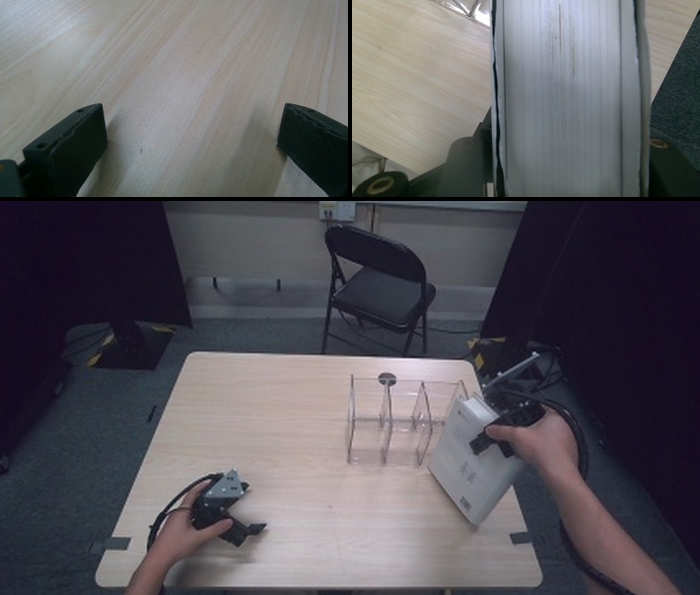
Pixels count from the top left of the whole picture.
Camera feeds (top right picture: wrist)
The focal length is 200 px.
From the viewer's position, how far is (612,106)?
6.1 centimetres

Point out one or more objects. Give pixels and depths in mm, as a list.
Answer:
- rack (459,3): 287 mm

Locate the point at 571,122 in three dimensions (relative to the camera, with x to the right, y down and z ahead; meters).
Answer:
(0.015, 0.008, 0.063)

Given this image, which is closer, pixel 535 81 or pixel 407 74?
pixel 535 81

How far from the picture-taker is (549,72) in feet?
0.207

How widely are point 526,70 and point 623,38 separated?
3.1 cm

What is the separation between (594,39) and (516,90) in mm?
30

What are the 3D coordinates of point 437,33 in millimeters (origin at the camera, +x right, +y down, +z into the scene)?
(-131, -96, 294)

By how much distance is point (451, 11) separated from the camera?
0.950 feet

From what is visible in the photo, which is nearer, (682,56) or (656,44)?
(656,44)

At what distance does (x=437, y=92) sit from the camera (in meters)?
0.298

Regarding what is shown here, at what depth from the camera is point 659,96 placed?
0.947 m

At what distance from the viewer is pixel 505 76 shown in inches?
2.54

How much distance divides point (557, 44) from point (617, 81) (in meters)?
0.022

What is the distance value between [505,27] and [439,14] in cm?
27.7

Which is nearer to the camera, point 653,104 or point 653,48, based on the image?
point 653,48

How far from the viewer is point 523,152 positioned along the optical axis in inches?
2.57

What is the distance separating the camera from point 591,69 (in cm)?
6.1
